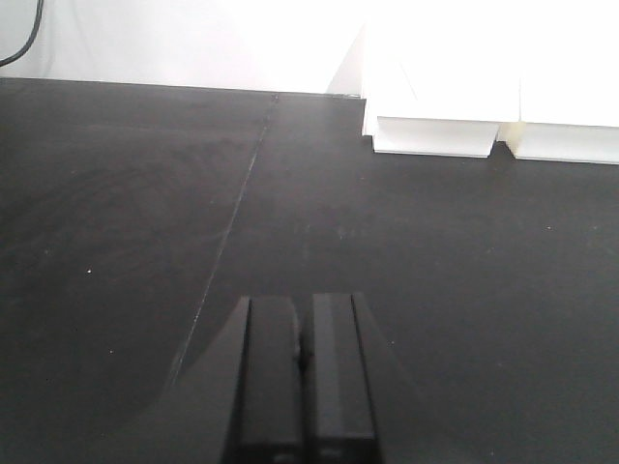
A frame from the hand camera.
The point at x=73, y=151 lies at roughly 21.4 inches from the camera.
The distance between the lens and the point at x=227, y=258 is 15.1 inches.
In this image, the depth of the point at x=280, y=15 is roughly 26.9 inches.
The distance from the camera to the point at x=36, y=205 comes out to 17.6 inches.
